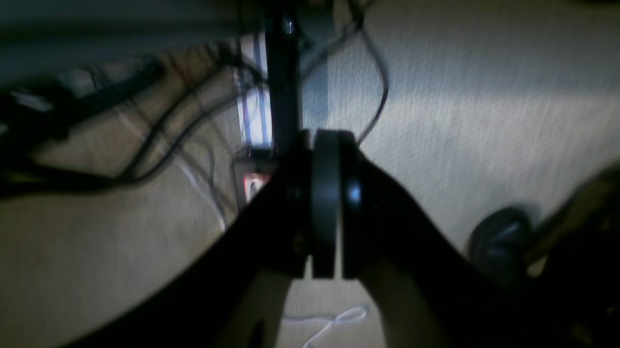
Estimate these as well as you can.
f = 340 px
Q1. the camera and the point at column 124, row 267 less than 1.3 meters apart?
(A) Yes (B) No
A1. A

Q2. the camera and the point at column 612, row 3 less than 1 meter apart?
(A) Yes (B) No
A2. A

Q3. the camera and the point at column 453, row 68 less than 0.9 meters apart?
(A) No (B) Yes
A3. B

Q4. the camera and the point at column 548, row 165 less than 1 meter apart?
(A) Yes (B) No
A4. A

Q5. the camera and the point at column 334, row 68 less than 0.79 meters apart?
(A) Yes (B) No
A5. A

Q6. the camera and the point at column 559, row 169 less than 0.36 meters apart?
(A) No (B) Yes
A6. A

